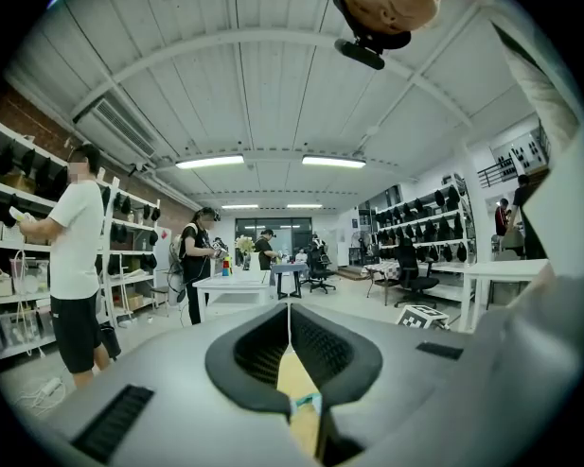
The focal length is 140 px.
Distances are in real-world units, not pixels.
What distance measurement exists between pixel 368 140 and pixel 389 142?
1.472 feet

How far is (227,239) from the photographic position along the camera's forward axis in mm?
4711

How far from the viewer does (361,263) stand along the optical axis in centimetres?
501.5

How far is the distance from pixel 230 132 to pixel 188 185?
2.434 metres

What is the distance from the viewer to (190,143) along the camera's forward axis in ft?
6.370

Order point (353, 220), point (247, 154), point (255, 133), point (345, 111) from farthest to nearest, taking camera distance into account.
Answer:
point (353, 220) → point (247, 154) → point (255, 133) → point (345, 111)

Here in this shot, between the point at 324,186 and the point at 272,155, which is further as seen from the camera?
the point at 324,186

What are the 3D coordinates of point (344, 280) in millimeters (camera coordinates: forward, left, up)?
(4231, -1635, -1467)

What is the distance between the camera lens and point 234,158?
206.1cm

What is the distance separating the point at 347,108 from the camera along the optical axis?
156.2 centimetres

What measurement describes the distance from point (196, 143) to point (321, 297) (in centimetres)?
382.7

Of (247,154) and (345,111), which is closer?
(345,111)

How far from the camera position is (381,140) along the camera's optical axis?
6.988 ft

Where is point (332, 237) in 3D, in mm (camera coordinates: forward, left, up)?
(5090, -1477, -154)

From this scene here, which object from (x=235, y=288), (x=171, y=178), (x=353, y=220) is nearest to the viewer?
(x=235, y=288)

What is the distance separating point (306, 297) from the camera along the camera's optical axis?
2883 mm

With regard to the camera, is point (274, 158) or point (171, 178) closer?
point (274, 158)

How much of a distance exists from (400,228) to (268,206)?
3899mm

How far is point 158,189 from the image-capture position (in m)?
2.461

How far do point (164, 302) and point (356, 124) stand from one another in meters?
4.603

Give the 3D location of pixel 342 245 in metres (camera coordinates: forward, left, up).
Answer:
(5.099, -1.844, -0.434)

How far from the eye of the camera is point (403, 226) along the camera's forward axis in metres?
2.423

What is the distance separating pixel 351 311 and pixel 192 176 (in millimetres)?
4434
